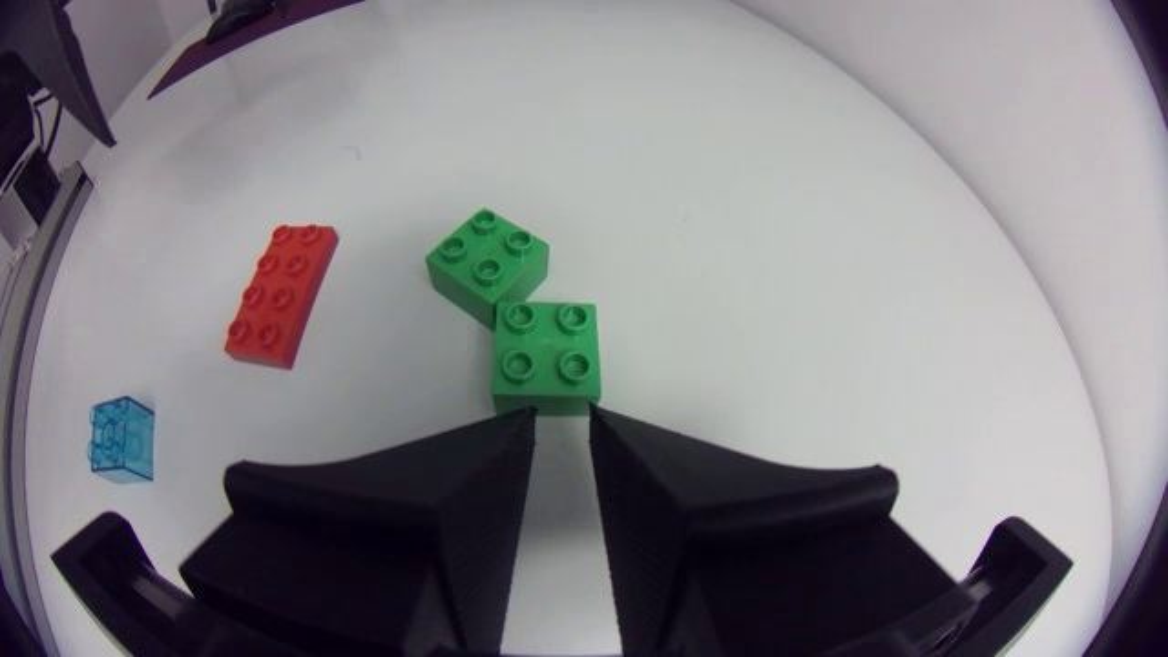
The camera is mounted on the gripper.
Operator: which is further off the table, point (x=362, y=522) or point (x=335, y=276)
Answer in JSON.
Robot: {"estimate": "point (x=362, y=522)"}
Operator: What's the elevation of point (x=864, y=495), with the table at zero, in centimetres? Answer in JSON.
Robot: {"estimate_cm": 8.7}
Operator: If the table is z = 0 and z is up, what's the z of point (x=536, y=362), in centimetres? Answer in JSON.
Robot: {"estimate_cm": 2.1}
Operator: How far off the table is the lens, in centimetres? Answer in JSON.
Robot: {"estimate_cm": 12.8}
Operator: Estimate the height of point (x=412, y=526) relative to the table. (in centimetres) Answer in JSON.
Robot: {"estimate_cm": 8.3}
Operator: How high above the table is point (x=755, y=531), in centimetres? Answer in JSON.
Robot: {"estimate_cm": 8.5}
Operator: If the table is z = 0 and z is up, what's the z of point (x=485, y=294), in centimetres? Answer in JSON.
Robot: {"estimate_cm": 1.8}
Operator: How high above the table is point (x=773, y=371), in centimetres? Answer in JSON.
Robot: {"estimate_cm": 0.0}
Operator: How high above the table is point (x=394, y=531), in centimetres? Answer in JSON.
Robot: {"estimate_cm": 8.3}
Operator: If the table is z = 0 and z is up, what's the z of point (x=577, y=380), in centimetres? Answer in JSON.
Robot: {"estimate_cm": 2.1}
